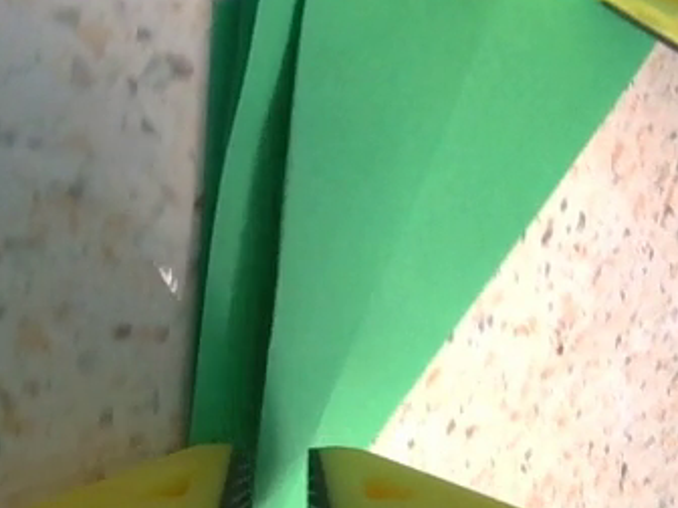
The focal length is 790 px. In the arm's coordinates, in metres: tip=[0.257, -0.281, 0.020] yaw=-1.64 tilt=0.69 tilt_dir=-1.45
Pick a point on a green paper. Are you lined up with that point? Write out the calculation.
Green paper: at (237, 287)
Spot straight below the gripper: (235, 446)
Gap right in the picture ≈ 0.001 m
Gap up in the picture ≈ 0.022 m
Picture right, in the arm's axes = (cos(yaw), sin(yaw)) = (cos(-1.64), sin(-1.64)) = (-0.069, -0.998)
Picture up, in the arm's axes = (-sin(yaw), cos(yaw)) = (0.998, -0.069)
Move = gap right × picture right + gap up × picture up = 0.001 × (-0.069, -0.998) + 0.022 × (0.998, -0.069) = (0.022, -0.003) m
Target = tip + move = (0.257, -0.281) + (0.022, -0.003) = (0.279, -0.284) m
Length of the move = √(0.022² + (-0.003)²) = 0.022 m
Lined up (within 0.02 m)? 0.022 ≥ 0.02, so no
